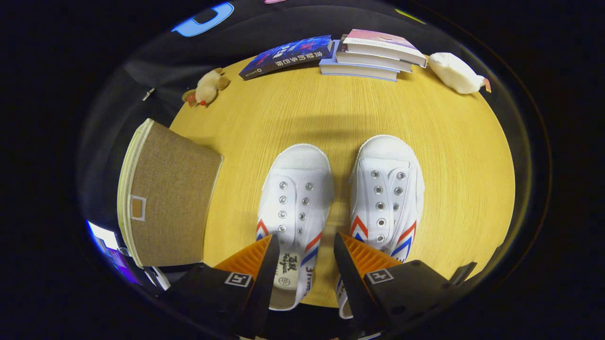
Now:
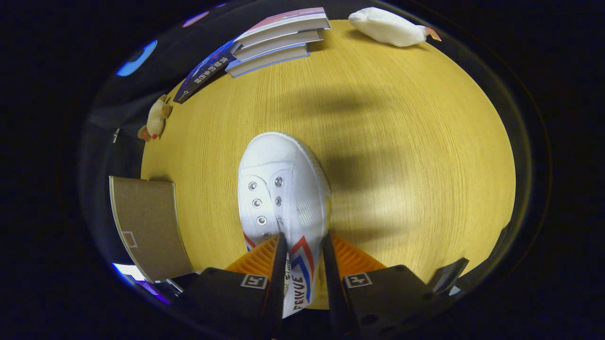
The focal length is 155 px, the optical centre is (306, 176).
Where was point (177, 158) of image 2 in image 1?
[233, 131]
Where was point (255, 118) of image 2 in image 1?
[353, 119]
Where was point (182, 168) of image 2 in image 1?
[239, 143]
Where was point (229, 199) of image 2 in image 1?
hidden
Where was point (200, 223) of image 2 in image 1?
[249, 206]
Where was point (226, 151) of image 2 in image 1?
[315, 139]
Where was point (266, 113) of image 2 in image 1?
[365, 118]
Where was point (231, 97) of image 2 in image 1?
[322, 92]
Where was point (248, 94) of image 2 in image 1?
[342, 95]
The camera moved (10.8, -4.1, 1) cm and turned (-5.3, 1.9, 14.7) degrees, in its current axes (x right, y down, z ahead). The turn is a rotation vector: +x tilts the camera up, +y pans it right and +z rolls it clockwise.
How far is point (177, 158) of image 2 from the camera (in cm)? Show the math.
Match in image 1: (233, 131)
Lens distortion: too large to triangulate
Depth ≈ 26.0 cm
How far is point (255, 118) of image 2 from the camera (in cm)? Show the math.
Match in image 1: (353, 119)
Lens distortion: too large to triangulate
Depth ≈ 19.9 cm
